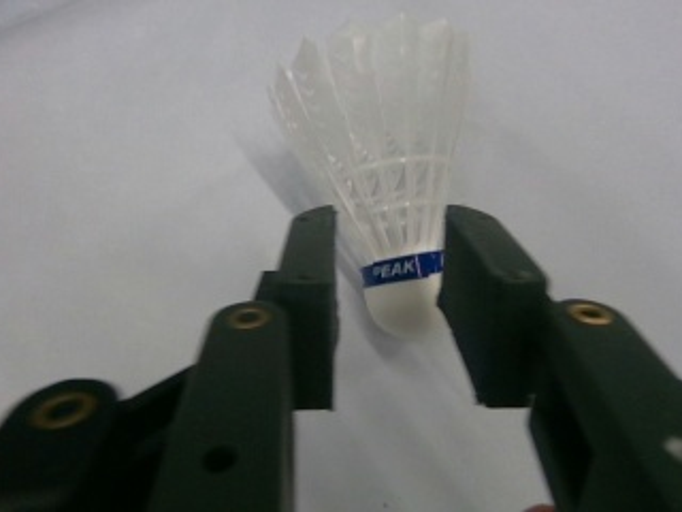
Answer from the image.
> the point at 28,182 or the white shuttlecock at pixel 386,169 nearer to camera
white shuttlecock at pixel 386,169
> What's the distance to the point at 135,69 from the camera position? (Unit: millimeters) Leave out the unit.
188
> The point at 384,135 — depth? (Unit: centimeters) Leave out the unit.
13.3
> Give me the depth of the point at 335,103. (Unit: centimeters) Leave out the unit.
13.7
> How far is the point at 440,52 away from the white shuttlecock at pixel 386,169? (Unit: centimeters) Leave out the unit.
4.2
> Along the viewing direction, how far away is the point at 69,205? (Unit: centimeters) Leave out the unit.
16.6
